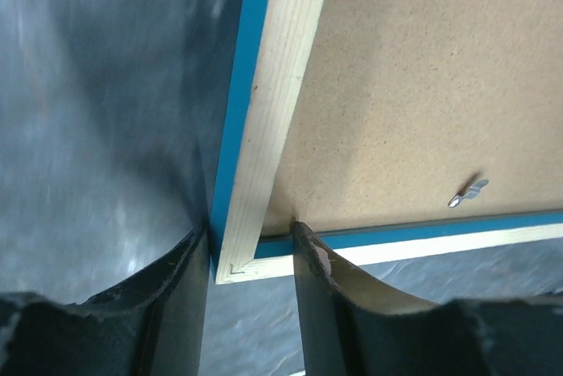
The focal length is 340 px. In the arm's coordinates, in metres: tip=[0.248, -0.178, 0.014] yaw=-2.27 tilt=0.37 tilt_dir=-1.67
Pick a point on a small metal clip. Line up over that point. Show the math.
Small metal clip: pixel (470, 190)
Going straight down, the gripper lands at: (251, 230)
Error right in the picture ≈ 0.128 m
Error up in the picture ≈ -0.012 m (measured in the arm's xy plane; from this camera angle, the point appears above the landing spot)
Picture right, in the arm's axes = (cos(yaw), sin(yaw)) = (cos(-2.27), sin(-2.27)) = (-0.644, -0.765)
Picture up, in the arm's axes = (-sin(yaw), cos(yaw)) = (0.765, -0.644)
Move = error right × picture right + error up × picture up = 0.128 × (-0.644, -0.765) + (-0.012) × (0.765, -0.644) = (-0.092, -0.090) m
Target = tip + move = (0.248, -0.178) + (-0.092, -0.090) = (0.156, -0.268) m
Length of the move = √((-0.092)² + (-0.090)²) = 0.129 m
Lined up to begin with (within 0.02 m)? 0.129 ≥ 0.02, so no
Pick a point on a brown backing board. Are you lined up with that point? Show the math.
Brown backing board: pixel (441, 95)
Going straight down, the gripper lands at: (251, 230)
Error right in the picture ≈ 0.084 m
Error up in the picture ≈ 0.050 m
Picture right, in the arm's axes = (cos(yaw), sin(yaw)) = (cos(-2.27), sin(-2.27)) = (-0.644, -0.765)
Picture up, in the arm's axes = (-sin(yaw), cos(yaw)) = (0.765, -0.644)
Move = error right × picture right + error up × picture up = 0.084 × (-0.644, -0.765) + 0.050 × (0.765, -0.644) = (-0.016, -0.096) m
Target = tip + move = (0.248, -0.178) + (-0.016, -0.096) = (0.232, -0.274) m
Length of the move = √((-0.016)² + (-0.096)²) = 0.097 m
Lined up (within 0.02 m)? 0.097 ≥ 0.02, so no
